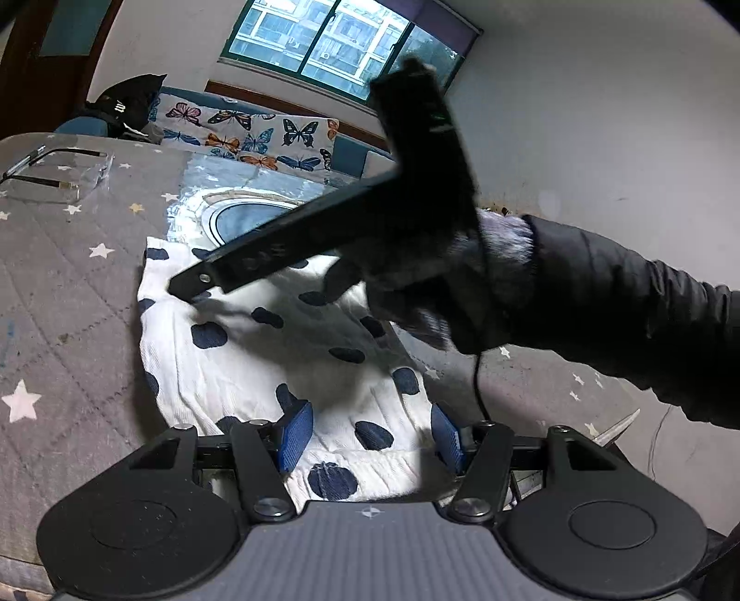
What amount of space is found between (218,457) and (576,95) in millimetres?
2756

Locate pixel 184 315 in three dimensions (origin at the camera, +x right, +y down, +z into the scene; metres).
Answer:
(-0.111, -0.005, 0.182)

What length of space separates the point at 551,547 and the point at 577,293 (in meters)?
0.195

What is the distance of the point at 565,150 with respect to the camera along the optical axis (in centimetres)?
183.2

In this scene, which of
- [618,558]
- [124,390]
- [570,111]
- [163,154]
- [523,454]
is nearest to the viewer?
[618,558]

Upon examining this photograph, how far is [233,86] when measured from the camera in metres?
1.856

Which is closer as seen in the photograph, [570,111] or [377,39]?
[570,111]

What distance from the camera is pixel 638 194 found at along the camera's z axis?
1.421 metres

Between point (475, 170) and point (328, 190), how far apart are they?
2284 mm

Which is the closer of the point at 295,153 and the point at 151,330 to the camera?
the point at 151,330

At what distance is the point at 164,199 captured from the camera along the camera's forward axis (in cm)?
33.6

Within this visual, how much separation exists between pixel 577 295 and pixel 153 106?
2140 mm

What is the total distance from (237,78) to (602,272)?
280.7cm

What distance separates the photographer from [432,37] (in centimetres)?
236.7

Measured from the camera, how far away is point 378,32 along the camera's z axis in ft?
7.338

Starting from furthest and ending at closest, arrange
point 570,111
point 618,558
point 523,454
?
point 570,111
point 523,454
point 618,558

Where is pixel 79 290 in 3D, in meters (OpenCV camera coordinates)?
(-0.205, -0.023, 0.173)

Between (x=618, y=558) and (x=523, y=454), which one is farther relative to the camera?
(x=523, y=454)

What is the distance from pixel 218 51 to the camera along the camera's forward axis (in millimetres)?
1498

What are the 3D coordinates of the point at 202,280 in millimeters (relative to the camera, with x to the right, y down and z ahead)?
(-97, -24, 178)

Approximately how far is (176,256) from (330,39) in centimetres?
309.1

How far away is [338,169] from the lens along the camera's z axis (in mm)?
2133

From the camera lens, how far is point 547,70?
185.9 cm
